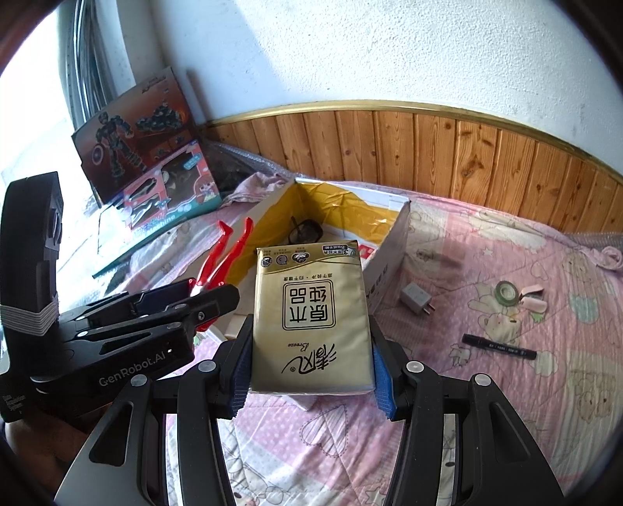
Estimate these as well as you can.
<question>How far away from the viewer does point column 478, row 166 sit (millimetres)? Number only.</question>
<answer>388</answer>
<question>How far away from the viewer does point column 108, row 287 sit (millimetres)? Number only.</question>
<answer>486</answer>
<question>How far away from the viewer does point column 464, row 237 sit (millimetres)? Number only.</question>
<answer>411</answer>
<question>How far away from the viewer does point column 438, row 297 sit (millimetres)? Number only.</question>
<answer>334</answer>
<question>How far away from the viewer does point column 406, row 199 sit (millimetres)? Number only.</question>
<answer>328</answer>
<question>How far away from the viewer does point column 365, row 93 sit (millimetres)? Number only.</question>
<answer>422</answer>
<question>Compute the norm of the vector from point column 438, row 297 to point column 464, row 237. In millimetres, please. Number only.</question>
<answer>171</answer>
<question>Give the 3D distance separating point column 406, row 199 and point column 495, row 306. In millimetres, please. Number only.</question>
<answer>227</answer>
